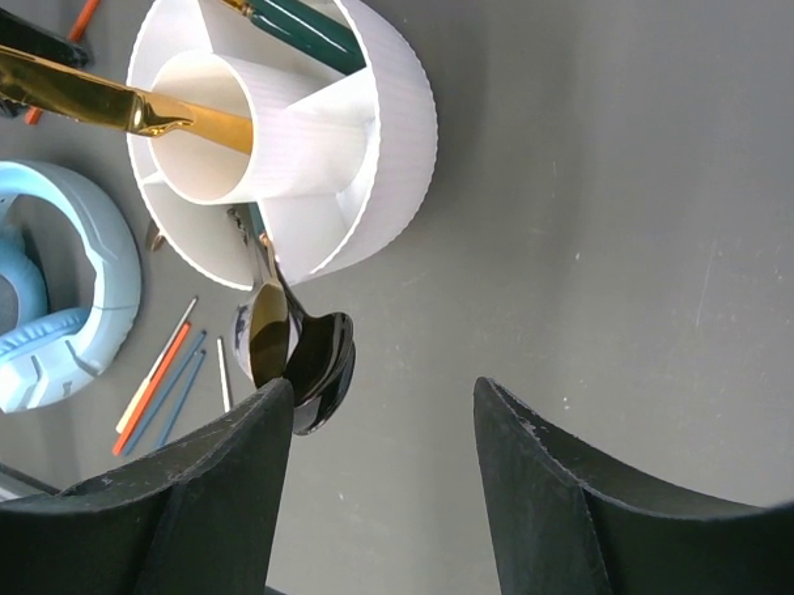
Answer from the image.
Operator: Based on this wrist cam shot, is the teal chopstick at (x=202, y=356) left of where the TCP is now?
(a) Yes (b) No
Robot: a
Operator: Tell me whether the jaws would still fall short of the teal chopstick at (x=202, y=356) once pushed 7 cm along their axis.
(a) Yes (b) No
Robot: a
